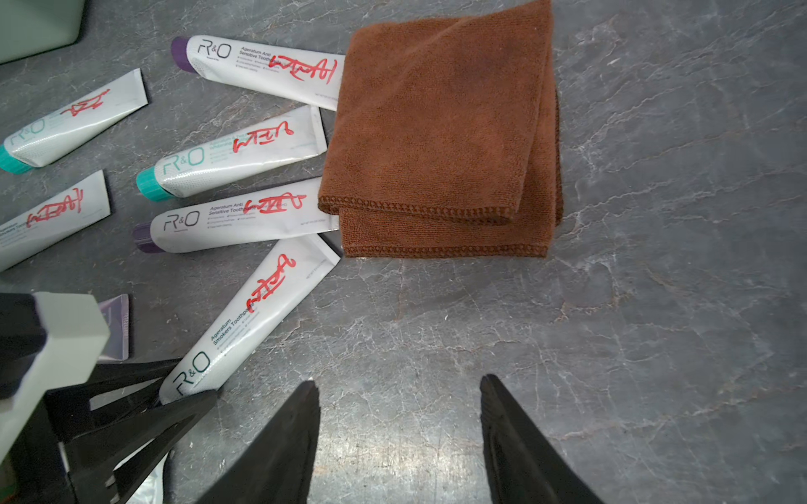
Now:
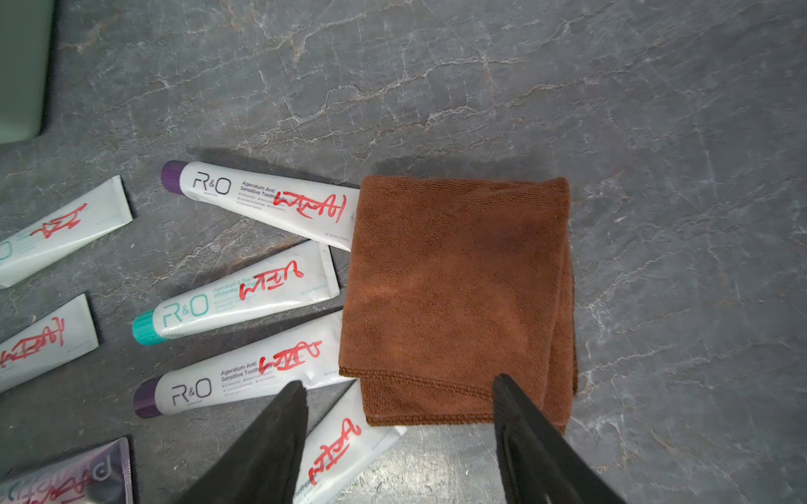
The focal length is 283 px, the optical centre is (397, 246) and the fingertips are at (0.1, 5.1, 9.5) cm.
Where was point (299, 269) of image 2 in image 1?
[289, 128]
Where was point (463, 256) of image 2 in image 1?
[443, 86]
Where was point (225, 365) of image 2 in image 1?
[215, 204]
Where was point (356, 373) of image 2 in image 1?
[333, 200]
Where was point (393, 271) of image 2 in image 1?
[376, 108]
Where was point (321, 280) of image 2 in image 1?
[310, 138]
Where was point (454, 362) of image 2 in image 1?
[431, 186]
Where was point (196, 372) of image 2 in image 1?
[189, 209]
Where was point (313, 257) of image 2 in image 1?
[304, 118]
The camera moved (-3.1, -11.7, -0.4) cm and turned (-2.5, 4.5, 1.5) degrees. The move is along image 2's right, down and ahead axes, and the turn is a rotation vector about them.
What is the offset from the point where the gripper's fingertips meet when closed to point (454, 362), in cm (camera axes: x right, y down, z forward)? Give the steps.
Same point in image 1: (431, 186)
Lens distortion: small
With the camera's turn undone = (431, 186) rotated by (2.5, -4.5, -1.5) degrees = (407, 173)
Shift in y = 173 - 362 = -189 px
Pixels from centre = 173 - 246 = -73 px
Depth = (focal length × move down - pixels from centre × move ahead) / shift = (283 × (-11.7) - (-73) × (-0.4)) / (-189) = (-3311.1 - 29.2) / (-189) = -3340.3 / (-189) = 17.7 cm
Right of the camera ≈ 3.6 cm
Down from the camera ≈ 6.8 cm
From the fingertips = (right, down, depth) - fingertips = (3.6, 6.8, 17.7) - (0.1, 5.1, 9.5) = (3.5, 1.7, 8.2) cm
Between the fingers? no
